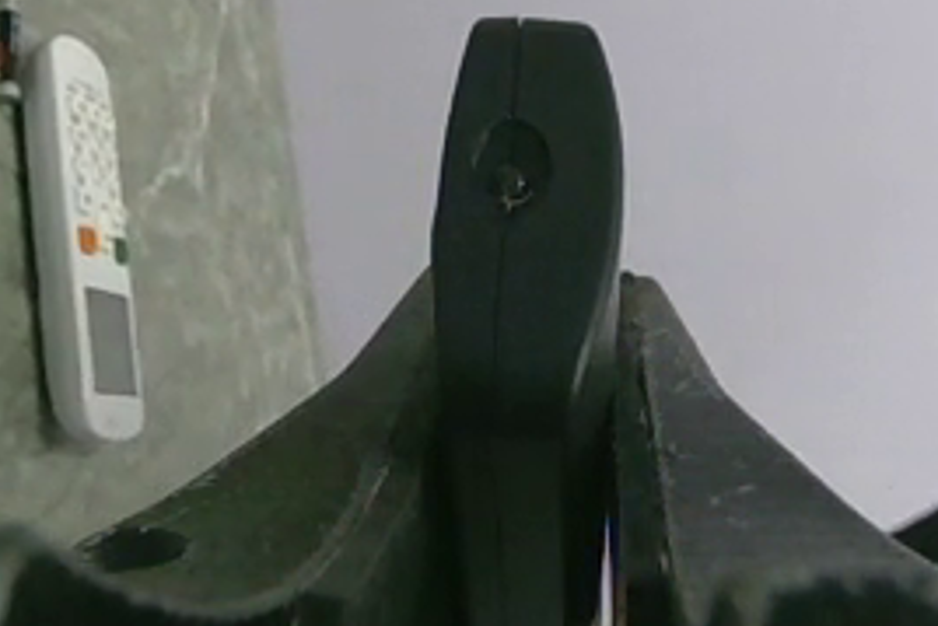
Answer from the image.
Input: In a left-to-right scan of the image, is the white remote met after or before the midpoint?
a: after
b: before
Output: b
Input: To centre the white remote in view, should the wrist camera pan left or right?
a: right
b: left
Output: b
